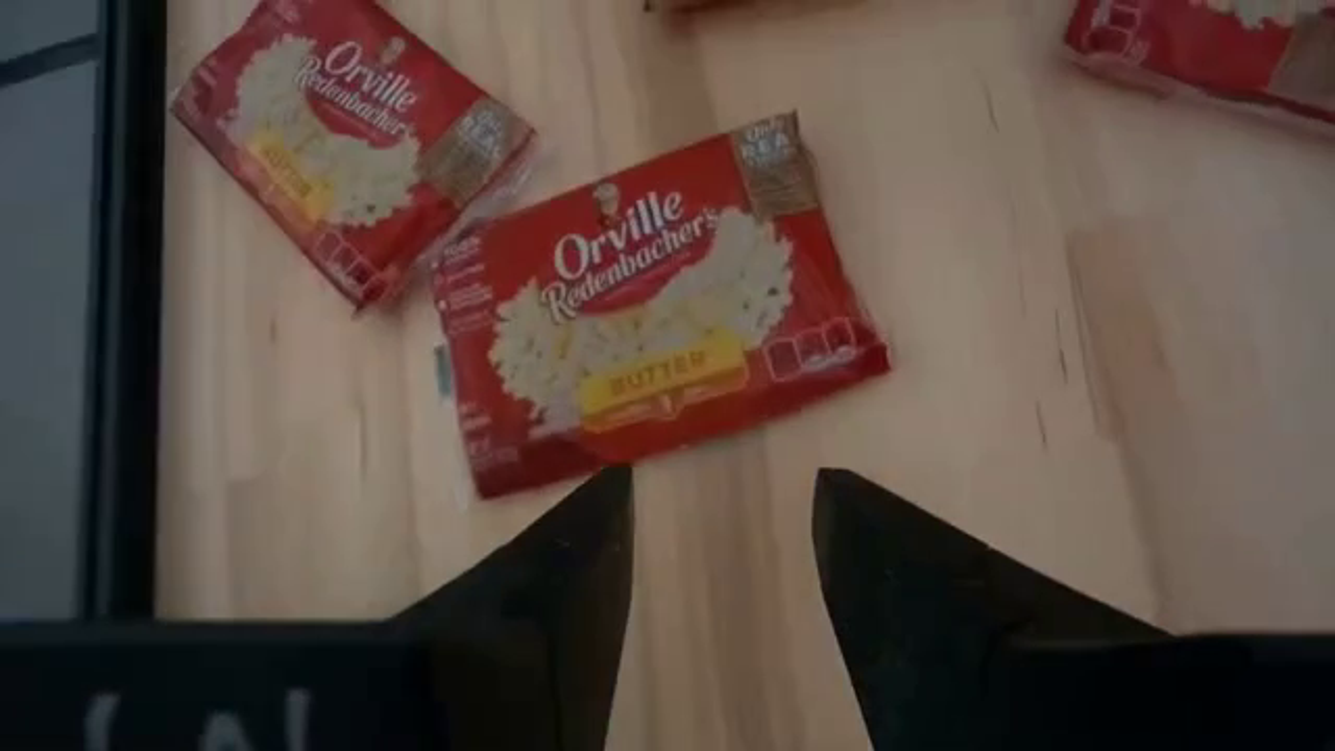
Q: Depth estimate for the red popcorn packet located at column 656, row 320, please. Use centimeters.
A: 24.6 centimeters
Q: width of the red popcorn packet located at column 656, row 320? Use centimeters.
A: 10.5 centimeters
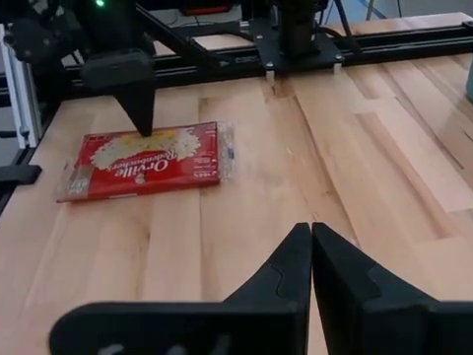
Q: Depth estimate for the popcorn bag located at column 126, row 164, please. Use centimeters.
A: 34.0 centimeters
